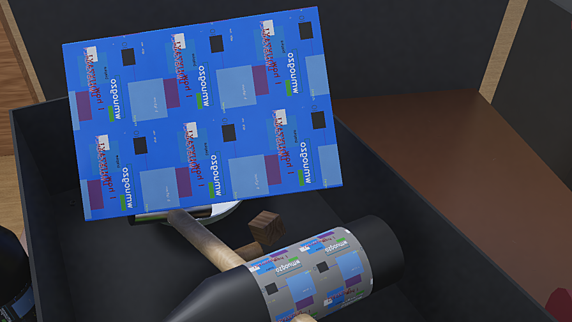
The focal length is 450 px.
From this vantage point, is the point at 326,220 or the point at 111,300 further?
the point at 326,220

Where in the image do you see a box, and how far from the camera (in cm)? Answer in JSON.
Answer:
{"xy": [202, 114], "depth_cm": 50.4}

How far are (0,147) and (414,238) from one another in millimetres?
2010

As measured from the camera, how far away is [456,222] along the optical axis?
2.340 feet

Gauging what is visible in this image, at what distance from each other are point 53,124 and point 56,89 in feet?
0.71

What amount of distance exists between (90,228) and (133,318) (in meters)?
0.18

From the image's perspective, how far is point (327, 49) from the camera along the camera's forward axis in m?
0.90

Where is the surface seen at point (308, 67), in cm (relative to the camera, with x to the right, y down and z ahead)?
(2.5, -10.3, 50.1)

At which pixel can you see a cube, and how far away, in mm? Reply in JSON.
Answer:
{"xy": [267, 228], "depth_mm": 609}

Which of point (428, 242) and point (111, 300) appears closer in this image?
point (428, 242)

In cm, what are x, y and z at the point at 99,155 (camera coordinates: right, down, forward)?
(-20.8, -0.6, 50.7)

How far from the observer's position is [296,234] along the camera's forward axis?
0.69 meters

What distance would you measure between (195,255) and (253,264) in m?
0.25

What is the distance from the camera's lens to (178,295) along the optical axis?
1.979 feet

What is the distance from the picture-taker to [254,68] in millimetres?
503

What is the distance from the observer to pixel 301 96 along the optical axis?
50.1 centimetres

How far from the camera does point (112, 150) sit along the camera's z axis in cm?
50.6

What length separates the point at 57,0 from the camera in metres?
0.76

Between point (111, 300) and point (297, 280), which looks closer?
point (297, 280)
